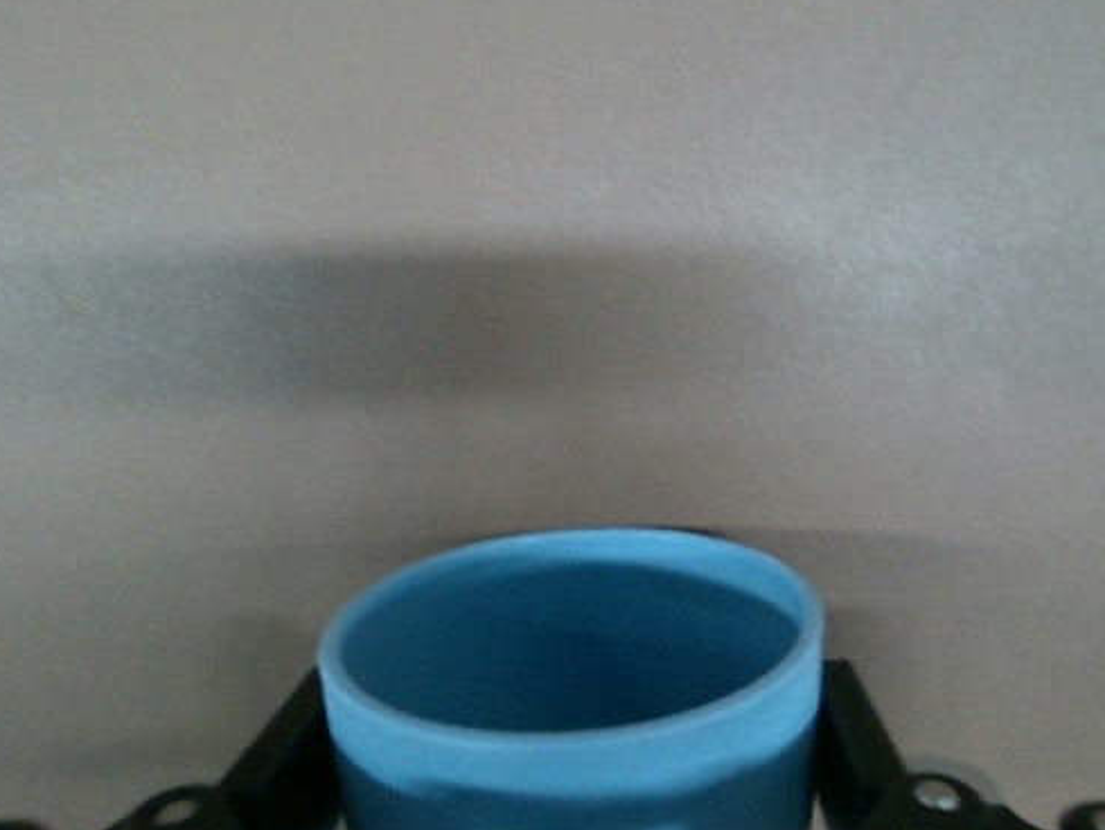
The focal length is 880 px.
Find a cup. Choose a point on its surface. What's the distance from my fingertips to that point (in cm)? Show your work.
Where the fingertips would meet: at (584, 688), depth ≈ 16.4 cm
Cup: at (573, 711), depth ≈ 16.8 cm
Forward = object depth − fingertip depth = 16.8 − 16.4 = 0.4 cm
Right of the fingertips ≈ -0.2 cm
Down from the fingertips ≈ 0.6 cm
Distance = √(forward² + right² + down²) = √(0.4² + (-0.2)² + 0.6²) = 0.7 cm
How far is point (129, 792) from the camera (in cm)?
18.1
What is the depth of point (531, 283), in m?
0.167
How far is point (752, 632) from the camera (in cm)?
15.5
